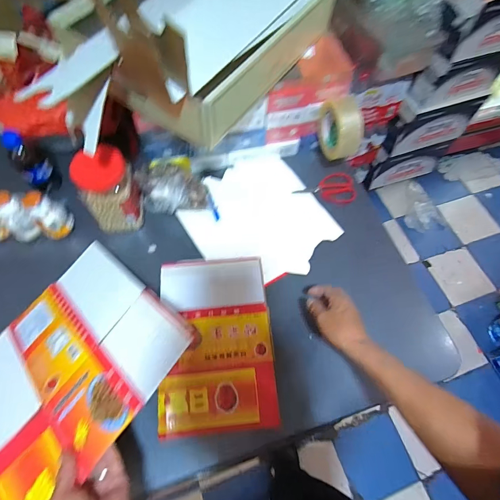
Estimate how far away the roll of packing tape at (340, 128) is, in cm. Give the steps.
Opposite edges: (340, 96), (340, 159)
Actual size parallel to the image plane ≈ 13.8 cm
Size in the image = 159 - 96 = 63 px
Focal length ≈ 330 px
Depth = focal length × actual size / size in the image = 330 × 13.8 / 63 = 72.3 cm
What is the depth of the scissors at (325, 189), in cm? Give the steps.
Opposite edges: (297, 190), (351, 202)
Actual size parallel to the image plane ≈ 13.2 cm
Size in the image = √((351 - 297)² + (202 - 190)²) = 55 px
Depth = focal length × actual size / size in the image = 330 × 13.2 / 55 = 79.2 cm
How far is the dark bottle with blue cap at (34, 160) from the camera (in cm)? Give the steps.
Opposite edges: (4, 130), (51, 188)
Actual size parallel to the image plane ≈ 15.8 cm
Size in the image = √((51 - 4)² + (188 - 130)²) = 75 px
Depth = focal length × actual size / size in the image = 330 × 15.8 / 75 = 69.5 cm
